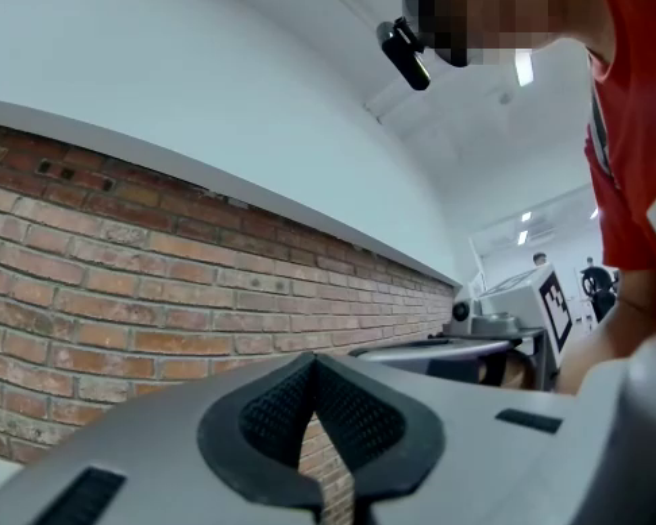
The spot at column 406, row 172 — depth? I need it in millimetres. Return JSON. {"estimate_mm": 1743}
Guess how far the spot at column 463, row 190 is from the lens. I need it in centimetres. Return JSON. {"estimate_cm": 249.9}
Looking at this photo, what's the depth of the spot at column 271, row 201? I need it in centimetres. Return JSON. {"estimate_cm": 58.2}
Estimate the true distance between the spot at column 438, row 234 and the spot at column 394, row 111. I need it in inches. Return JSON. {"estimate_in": 49.4}
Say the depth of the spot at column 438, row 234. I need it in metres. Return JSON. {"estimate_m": 1.924}
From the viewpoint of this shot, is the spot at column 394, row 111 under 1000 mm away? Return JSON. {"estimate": false}
